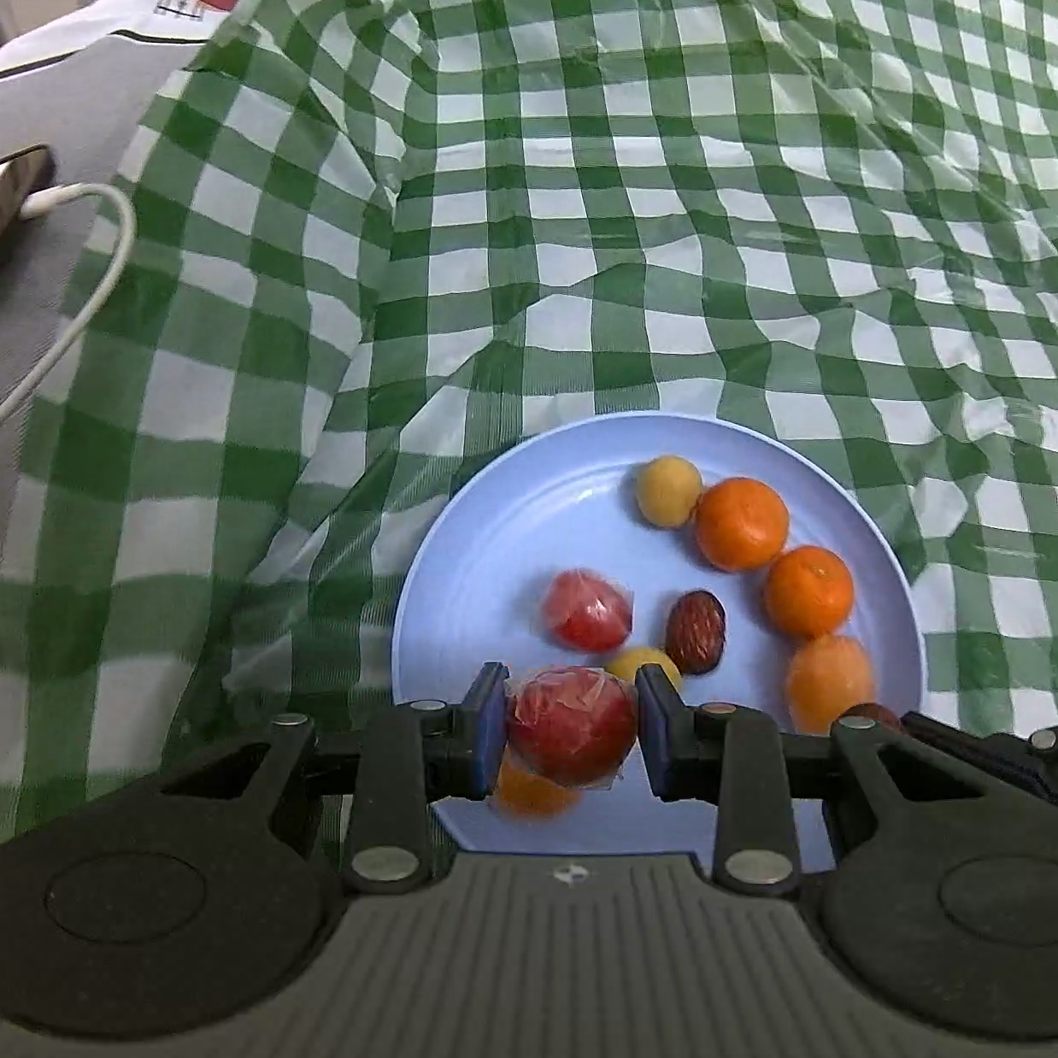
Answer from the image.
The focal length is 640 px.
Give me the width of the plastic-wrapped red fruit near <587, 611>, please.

3.2 cm

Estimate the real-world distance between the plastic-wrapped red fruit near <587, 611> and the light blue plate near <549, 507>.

5.5 cm

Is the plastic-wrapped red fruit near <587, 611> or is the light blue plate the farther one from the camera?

the light blue plate

